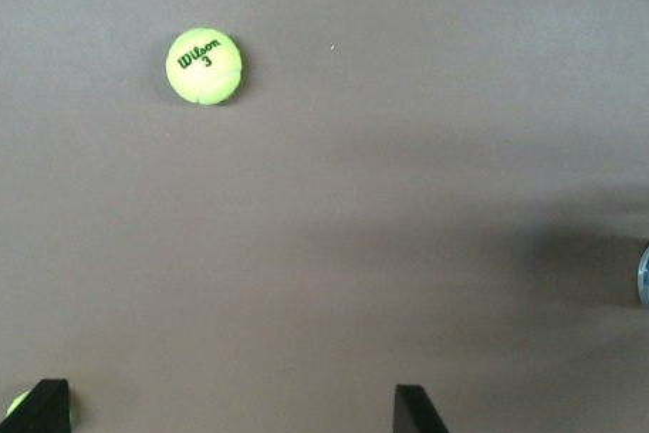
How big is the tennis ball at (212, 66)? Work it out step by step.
Physical size ≈ 6.7 cm
Endpoints: (166, 66), (242, 66)
Size in the image = 242 − 166 = 76 px
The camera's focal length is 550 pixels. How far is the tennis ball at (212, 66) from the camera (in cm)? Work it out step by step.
Distance from the camera = focal length × physical size / size in the image = 550 × 6.7 / 76 = 48.5 cm
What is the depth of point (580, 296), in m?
0.589
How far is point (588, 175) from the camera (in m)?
0.559
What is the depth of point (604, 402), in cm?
61.7
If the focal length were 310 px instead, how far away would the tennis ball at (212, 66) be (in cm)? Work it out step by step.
Distance from the camera = focal length × physical size / size in the image = 310 × 6.7 / 76 = 27.3 cm
